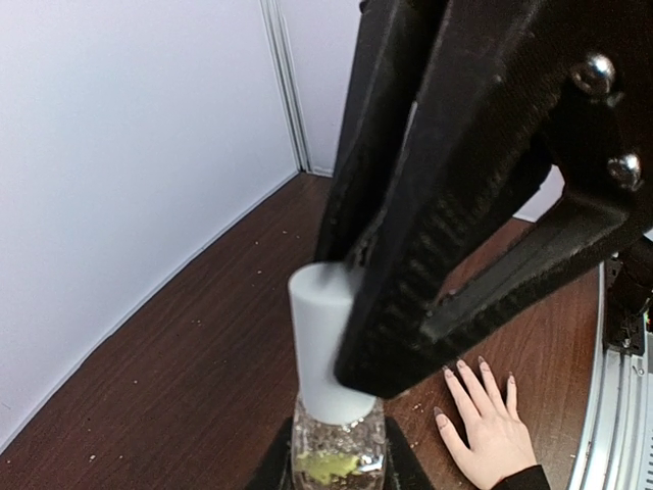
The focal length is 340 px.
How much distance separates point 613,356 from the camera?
1.134 feet

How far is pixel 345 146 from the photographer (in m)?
0.063

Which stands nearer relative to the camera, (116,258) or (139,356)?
(139,356)

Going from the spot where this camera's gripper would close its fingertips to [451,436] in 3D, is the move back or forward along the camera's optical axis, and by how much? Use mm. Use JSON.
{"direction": "forward", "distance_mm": 223}

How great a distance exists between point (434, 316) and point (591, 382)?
0.436 m

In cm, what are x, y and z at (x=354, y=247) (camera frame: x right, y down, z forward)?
(0.4, -0.1, 6.4)

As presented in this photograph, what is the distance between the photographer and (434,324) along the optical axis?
6.1 centimetres

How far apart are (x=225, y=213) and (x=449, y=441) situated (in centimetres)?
62.1

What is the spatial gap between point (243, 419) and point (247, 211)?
48.5cm

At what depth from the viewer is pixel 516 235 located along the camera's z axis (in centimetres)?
56.2

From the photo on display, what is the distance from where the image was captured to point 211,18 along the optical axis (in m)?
0.551

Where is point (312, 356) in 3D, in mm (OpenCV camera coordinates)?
(-4, 19, 61)

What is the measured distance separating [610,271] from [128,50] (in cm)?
89.2

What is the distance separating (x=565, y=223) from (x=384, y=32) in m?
0.052

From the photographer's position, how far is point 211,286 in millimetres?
581

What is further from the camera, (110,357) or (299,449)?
(110,357)

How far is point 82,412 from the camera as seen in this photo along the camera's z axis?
400mm

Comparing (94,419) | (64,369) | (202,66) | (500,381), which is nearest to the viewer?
(500,381)

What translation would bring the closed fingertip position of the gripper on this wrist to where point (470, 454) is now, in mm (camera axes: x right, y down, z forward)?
(137, 150, 198)

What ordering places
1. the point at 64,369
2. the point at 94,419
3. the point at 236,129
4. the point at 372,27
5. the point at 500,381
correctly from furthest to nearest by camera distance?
the point at 236,129, the point at 64,369, the point at 94,419, the point at 500,381, the point at 372,27

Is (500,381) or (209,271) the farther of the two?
(209,271)

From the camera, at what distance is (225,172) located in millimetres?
698

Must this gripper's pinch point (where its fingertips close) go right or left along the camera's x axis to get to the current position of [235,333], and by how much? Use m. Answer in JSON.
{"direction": "left", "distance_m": 0.152}

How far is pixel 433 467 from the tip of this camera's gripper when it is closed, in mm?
295

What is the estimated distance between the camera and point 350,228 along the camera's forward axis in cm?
6.3

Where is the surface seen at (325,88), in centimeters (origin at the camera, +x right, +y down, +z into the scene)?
(-2.1, -38.1, 72.0)

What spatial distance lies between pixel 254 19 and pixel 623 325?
90.7cm
